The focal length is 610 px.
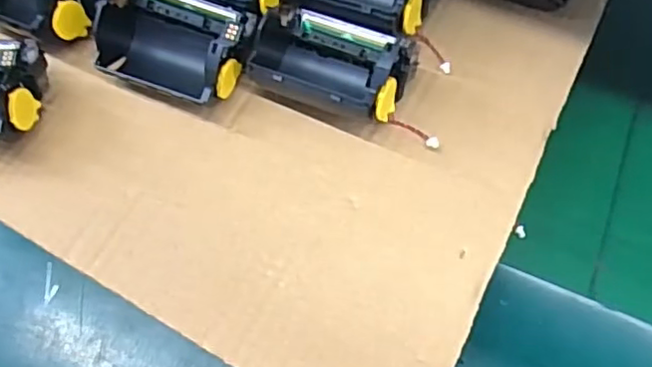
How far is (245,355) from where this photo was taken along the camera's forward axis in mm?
254

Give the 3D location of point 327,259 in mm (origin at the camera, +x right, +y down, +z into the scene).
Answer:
(0, 34, 275)

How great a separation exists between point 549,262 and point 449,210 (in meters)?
0.084

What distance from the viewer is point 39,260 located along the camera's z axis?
0.317m

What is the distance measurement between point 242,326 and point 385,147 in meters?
0.111

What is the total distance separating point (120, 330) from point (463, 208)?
7.16 inches

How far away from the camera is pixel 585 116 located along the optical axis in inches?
14.84

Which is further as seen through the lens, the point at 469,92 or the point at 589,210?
the point at 589,210

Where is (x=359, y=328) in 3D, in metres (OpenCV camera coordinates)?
(0.013, 0.061, 0.263)

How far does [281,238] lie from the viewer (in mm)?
278

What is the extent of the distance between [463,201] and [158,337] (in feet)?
0.544

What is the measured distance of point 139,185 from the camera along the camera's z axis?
28.5 cm

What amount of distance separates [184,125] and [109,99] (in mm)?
43

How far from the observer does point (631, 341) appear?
0.315 metres

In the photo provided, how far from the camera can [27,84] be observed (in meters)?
0.277

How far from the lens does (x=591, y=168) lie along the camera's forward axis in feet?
1.205

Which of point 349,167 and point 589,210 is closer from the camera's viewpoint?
point 349,167

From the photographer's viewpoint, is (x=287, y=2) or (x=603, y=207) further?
(x=603, y=207)

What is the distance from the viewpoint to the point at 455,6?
1.138 feet

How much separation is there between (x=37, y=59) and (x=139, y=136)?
0.062 m

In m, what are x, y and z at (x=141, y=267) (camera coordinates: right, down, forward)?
(-0.083, 0.038, 0.265)
